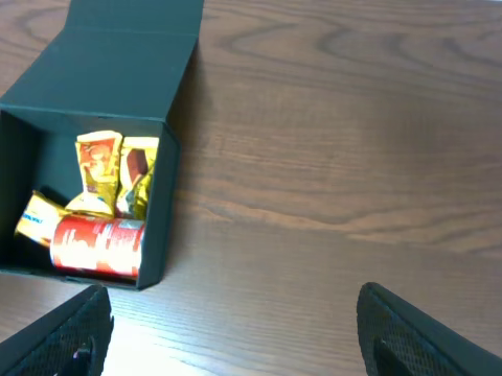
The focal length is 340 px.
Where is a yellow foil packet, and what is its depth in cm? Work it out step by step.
Pixel: (42, 215)
Opposite edges: (32, 239), (50, 202)
Size in pixels = sqrt((50 - 32)^2 + (239 - 202)^2) = 41 px
Actual size ≈ 5.0 cm
Distance from the camera = focal length * actual size / size in pixels = 340 * 5.0 / 41 = 41.5 cm
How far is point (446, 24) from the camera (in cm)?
45.8
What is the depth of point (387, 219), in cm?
41.4
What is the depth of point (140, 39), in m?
0.470
